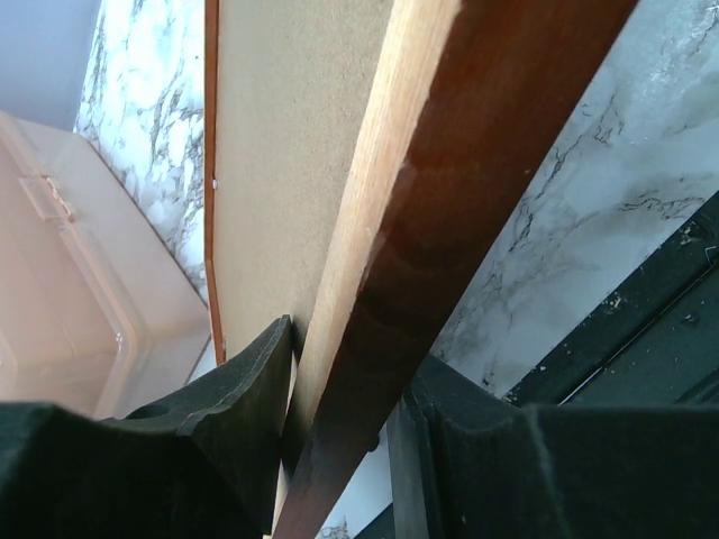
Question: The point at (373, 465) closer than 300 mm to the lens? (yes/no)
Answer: No

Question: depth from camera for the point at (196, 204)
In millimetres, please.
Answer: The point at (196, 204) sits about 517 mm away.

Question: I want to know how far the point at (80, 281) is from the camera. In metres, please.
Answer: Estimated at 0.428 m.

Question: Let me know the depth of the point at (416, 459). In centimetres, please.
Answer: About 7.2 cm.

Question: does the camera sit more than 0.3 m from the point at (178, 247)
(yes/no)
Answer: Yes

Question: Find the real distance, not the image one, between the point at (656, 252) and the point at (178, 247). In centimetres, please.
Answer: 49.6 cm or so.

